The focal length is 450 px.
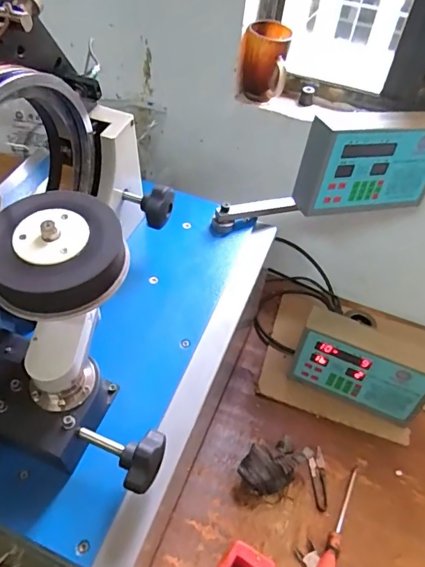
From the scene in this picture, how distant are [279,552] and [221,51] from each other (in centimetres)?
81.1

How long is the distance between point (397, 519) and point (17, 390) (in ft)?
1.941

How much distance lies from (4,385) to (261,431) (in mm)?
446

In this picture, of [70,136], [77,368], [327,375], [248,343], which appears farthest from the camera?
[248,343]

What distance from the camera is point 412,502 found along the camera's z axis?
0.721 metres

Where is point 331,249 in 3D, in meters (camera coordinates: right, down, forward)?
(0.247, -0.073, 0.935)

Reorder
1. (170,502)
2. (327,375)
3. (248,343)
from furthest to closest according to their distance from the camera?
1. (248,343)
2. (327,375)
3. (170,502)

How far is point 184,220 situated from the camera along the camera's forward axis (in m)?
0.751

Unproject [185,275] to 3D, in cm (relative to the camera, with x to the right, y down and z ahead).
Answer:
(-4.2, -1.3, 69.7)

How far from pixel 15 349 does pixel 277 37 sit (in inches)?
25.47

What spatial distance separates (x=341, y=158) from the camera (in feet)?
2.154

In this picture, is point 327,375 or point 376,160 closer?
point 376,160

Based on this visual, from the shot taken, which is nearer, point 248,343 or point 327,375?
point 327,375

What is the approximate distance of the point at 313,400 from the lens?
83.5 cm

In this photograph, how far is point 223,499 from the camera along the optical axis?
0.704m

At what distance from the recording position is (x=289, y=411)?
81.8 centimetres

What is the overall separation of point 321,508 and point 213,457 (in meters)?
0.182

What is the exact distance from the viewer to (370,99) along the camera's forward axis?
808 millimetres

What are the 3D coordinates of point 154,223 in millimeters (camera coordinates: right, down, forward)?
(-85, -88, 647)

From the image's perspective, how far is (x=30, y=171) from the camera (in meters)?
0.870

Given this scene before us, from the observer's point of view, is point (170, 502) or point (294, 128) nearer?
point (170, 502)

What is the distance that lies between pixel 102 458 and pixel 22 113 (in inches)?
27.93

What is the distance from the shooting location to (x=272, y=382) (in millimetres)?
860
